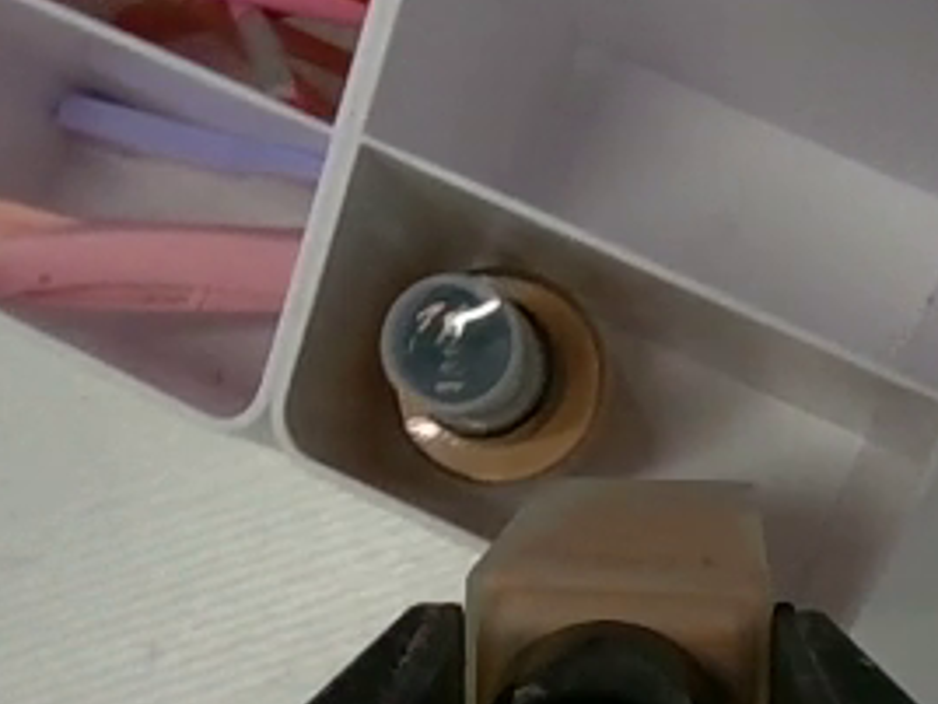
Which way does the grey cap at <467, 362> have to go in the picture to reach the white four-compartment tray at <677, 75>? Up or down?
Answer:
Up.
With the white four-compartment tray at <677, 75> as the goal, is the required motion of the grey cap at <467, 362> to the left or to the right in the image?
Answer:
Right.
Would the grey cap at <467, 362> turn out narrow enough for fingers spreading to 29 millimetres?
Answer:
Yes.
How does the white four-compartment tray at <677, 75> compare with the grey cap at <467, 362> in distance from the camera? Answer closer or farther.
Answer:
Farther.
